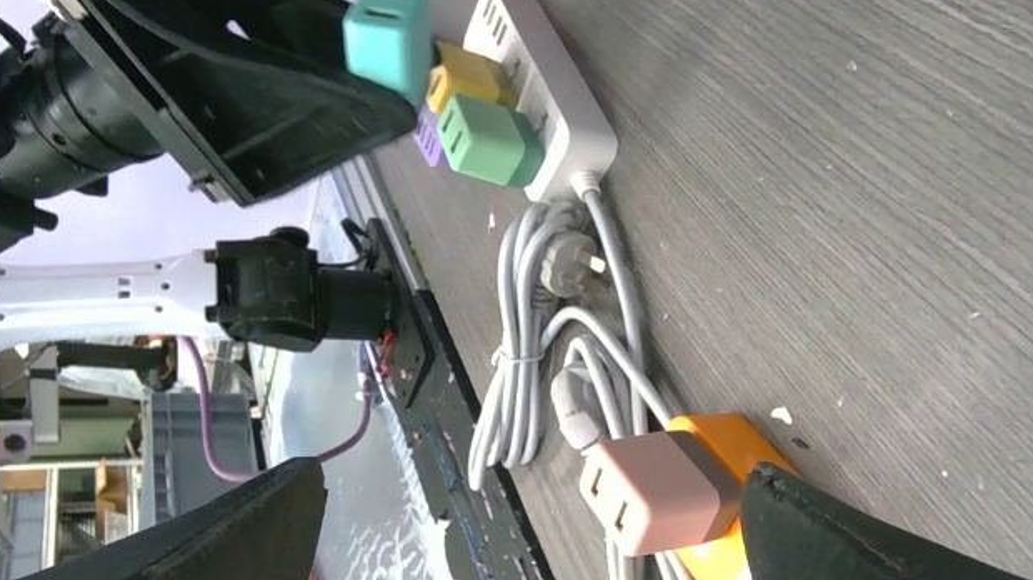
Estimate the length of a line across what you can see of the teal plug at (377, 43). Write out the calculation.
True size ≈ 3.5 cm
Edge pixels: (344, 43), (432, 43)
Size in the image = 432 - 344 = 88 px
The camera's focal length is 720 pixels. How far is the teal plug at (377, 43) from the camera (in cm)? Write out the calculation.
Depth = focal length × true size / size in the image = 720 × 3.5 / 88 = 28.6 cm
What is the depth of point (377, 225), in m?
0.683
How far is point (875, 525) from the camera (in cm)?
10.3
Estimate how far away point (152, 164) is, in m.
0.785
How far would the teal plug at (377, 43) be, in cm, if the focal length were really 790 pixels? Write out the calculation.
Depth = focal length × true size / size in the image = 790 × 3.5 / 88 = 31.4 cm
